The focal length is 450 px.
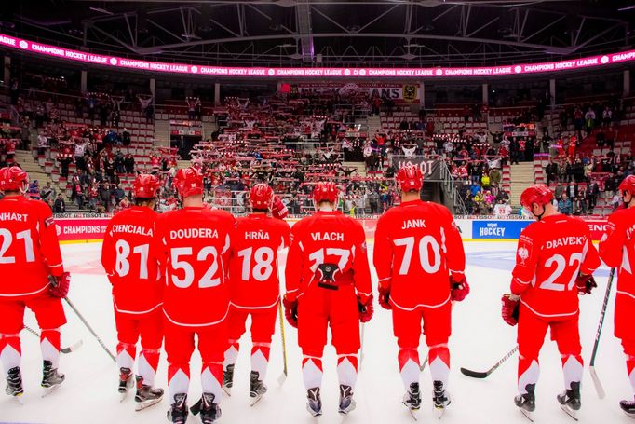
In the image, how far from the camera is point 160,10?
2348cm

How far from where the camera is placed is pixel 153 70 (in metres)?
26.0

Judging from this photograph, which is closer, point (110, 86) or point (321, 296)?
point (321, 296)

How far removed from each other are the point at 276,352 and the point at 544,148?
22.7 metres

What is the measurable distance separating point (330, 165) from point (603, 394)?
17419mm

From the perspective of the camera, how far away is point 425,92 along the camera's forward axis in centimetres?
3055

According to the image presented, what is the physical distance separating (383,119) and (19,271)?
83.6 ft

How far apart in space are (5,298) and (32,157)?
1955 cm

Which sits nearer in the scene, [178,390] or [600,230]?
[178,390]

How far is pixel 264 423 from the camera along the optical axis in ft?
11.6

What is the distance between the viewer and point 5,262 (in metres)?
3.84

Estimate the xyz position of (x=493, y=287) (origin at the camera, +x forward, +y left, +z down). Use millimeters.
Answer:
(8945, -3502, 1505)

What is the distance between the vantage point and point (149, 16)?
2617cm

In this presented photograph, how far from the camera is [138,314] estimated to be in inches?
145

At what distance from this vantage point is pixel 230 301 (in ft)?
13.0

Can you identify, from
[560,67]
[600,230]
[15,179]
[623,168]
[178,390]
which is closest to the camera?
[178,390]

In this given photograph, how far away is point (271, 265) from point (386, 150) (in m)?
19.3

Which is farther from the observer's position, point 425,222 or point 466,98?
point 466,98

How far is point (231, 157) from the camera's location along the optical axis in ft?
71.8

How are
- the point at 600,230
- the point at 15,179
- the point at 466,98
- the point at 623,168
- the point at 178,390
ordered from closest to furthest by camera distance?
the point at 178,390
the point at 15,179
the point at 600,230
the point at 623,168
the point at 466,98

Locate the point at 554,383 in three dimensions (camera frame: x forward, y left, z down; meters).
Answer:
(4.37, -2.31, 1.67)

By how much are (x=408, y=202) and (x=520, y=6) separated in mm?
23030

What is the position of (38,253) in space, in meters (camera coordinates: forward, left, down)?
(3.95, 2.46, 0.37)
